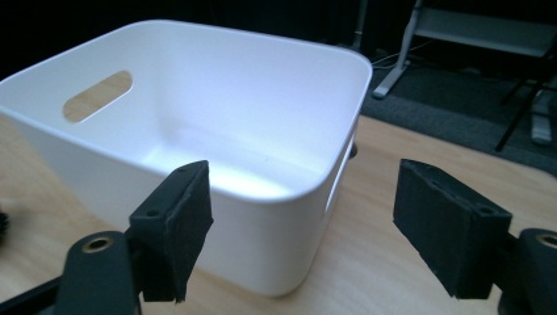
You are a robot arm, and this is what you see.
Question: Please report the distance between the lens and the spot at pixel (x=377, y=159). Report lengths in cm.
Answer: ~35.9cm

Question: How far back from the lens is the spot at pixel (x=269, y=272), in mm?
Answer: ~202mm

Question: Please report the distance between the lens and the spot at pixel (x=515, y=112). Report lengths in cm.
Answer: ~151.0cm

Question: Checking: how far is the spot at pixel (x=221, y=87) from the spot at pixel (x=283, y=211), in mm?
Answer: ~231mm

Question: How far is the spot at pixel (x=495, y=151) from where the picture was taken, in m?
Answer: ~1.298m

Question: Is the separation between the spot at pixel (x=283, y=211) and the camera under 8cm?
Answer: No

